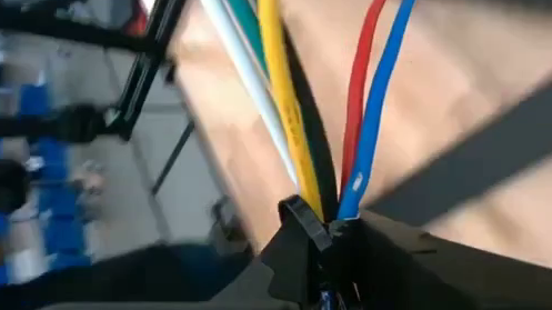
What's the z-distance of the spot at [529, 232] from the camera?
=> 10.6 in
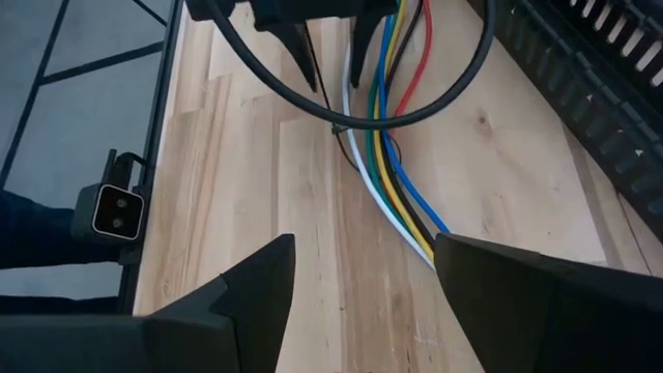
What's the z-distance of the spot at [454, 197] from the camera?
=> 9.6 in
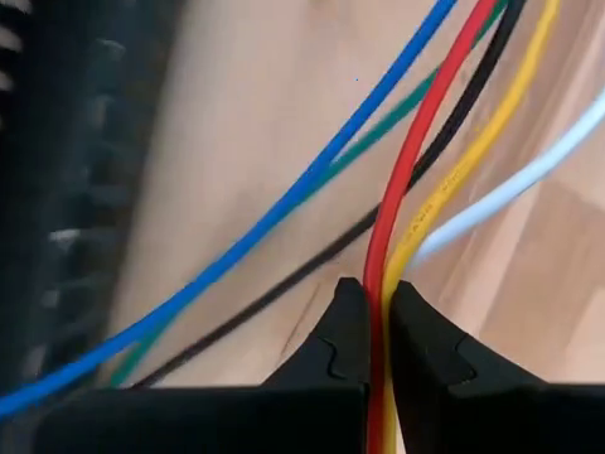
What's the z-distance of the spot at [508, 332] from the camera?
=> 7.1 in
